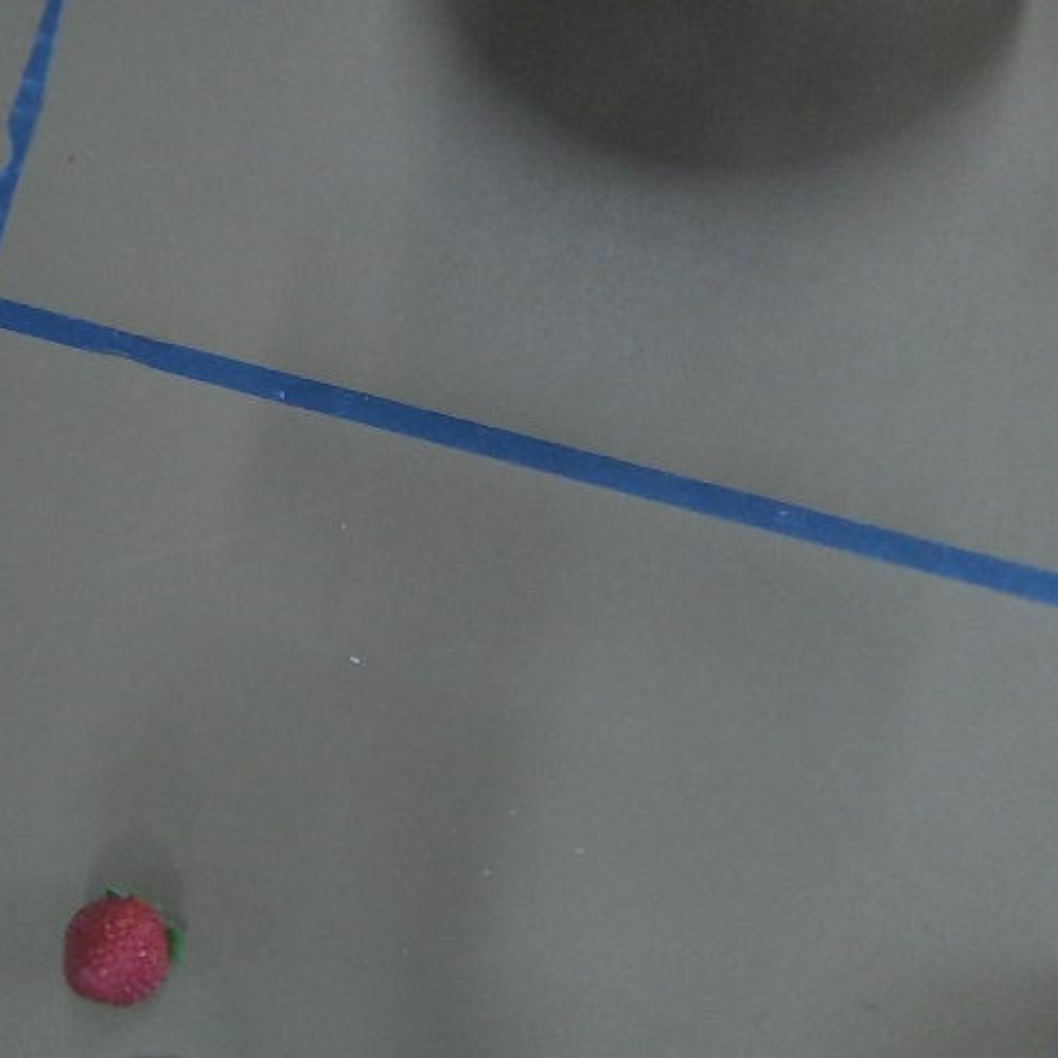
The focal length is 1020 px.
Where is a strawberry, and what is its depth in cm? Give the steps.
Pixel: (122, 946)
Edges: (68, 925), (167, 975)
Size in the image = √((167 − 68)² + (975 − 925)²) = 111 px
True size ≈ 3.3 cm
Depth = focal length × true size / size in the image = 1020 × 3.3 / 111 = 30.3 cm
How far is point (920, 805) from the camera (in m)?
0.312
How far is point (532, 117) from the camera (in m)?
0.337
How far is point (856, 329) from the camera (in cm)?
32.5
